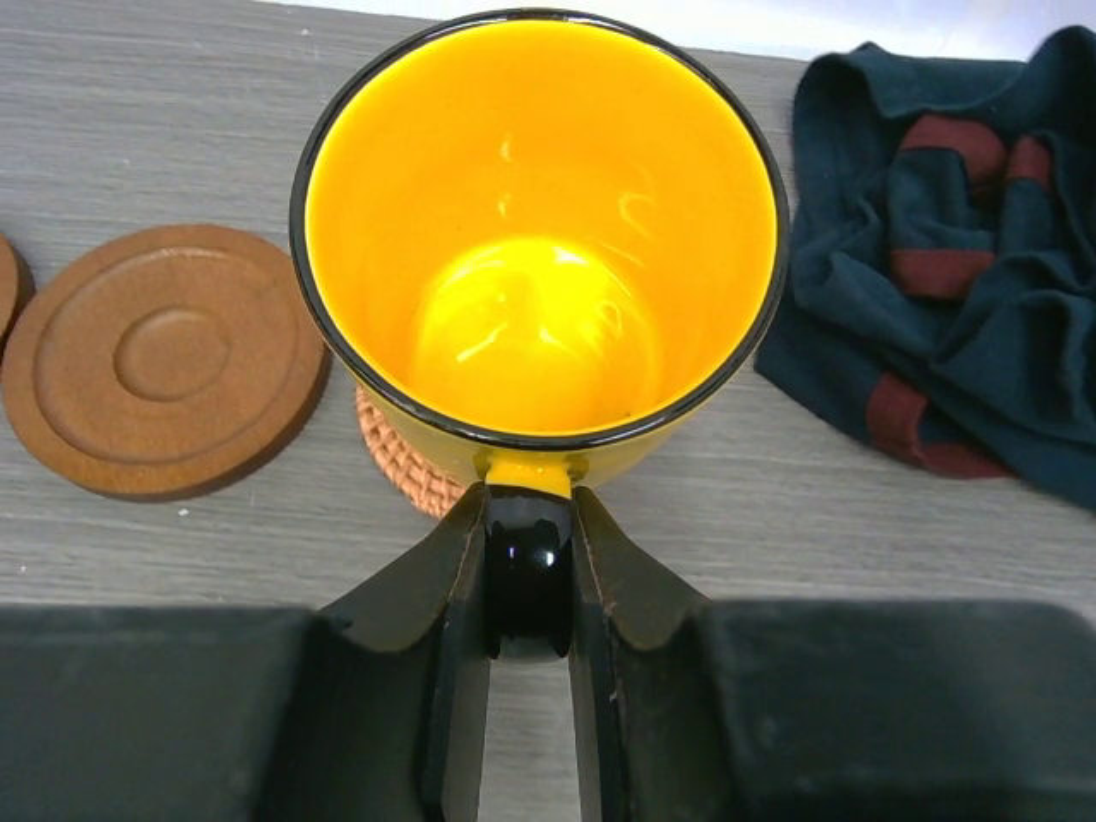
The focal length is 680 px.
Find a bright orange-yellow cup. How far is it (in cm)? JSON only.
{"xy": [538, 209], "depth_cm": 15.8}
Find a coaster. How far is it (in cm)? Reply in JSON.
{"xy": [165, 367], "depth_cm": 24.0}
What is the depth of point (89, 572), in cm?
21.3
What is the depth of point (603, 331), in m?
0.164
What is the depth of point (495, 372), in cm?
16.2
